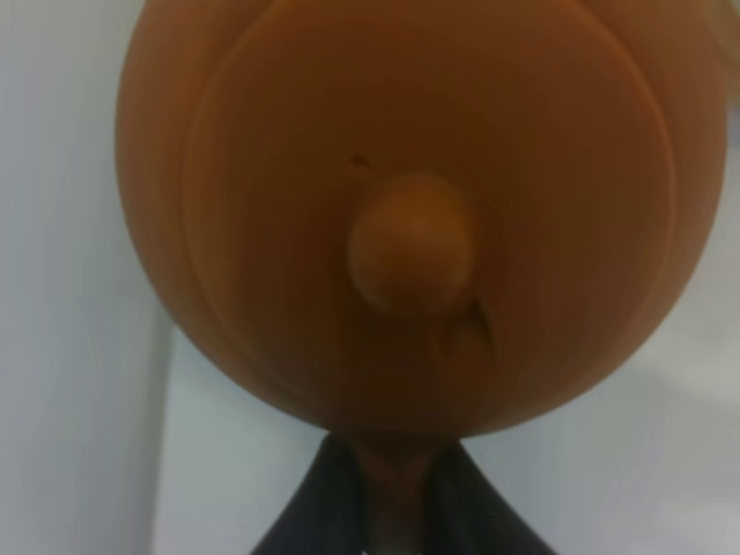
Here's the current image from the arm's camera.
<question>Looking at this photo, what's the depth of the point at x=26, y=360? Use cm. Answer in a sentence.</question>
<answer>I'd estimate 33.4 cm.</answer>
<question>The point at x=597, y=422 is how far from the camera? Use cm. Answer in a sentence.</question>
<answer>It's about 20.8 cm away.</answer>
<question>Depth reading at the point at x=614, y=504? Use cm. Answer in a sentence.</question>
<answer>The point at x=614, y=504 sits about 20.5 cm away.</answer>
<question>Judging from the image, how far is the point at x=542, y=464 from the point at x=26, y=360? Use cm. Tell me briefly.</question>
<answer>Approximately 24.5 cm.</answer>
<question>Along the viewing direction, how far away is the point at x=657, y=489? Use cm. Answer in a sentence.</question>
<answer>The depth is 19.7 cm.</answer>
